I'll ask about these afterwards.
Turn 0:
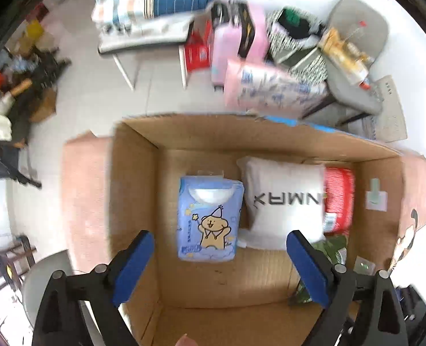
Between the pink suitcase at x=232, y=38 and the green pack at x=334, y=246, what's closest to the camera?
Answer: the green pack
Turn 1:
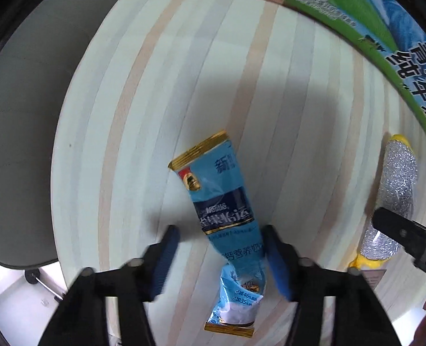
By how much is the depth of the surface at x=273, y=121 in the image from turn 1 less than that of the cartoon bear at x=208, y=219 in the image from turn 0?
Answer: 9.0 cm
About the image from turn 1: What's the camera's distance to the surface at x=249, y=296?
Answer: 9.7 cm
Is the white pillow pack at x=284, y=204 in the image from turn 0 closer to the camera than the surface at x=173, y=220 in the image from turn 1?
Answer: no
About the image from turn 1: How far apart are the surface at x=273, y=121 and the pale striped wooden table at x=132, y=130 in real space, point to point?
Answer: 9.5 cm
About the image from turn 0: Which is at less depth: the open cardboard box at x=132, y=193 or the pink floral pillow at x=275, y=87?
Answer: the open cardboard box
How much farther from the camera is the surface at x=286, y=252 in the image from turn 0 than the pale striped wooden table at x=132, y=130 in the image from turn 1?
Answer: 12.3 cm
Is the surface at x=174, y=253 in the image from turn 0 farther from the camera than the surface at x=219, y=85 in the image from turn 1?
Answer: yes
